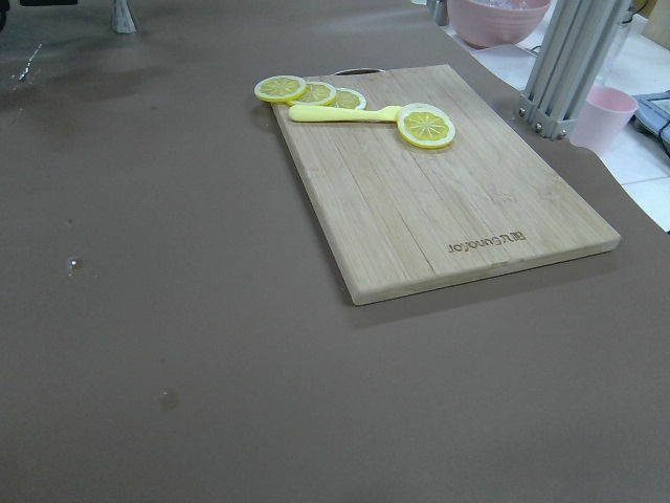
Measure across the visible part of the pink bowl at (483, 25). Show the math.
Real span ≈ 16.1 cm
Edges: (450, 24), (538, 24)
Apparent span = 538 - 450 = 88 px
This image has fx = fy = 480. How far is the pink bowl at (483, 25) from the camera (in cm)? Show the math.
Distance = focal length · real span / apparent span = 480 · 16.1 / 88 = 87.8 cm
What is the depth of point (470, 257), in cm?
38.0
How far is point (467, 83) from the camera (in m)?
0.62
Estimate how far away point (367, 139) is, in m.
0.49
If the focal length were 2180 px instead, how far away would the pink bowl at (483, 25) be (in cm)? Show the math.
Distance = focal length · real span / apparent span = 2180 · 16.1 / 88 = 398.8 cm
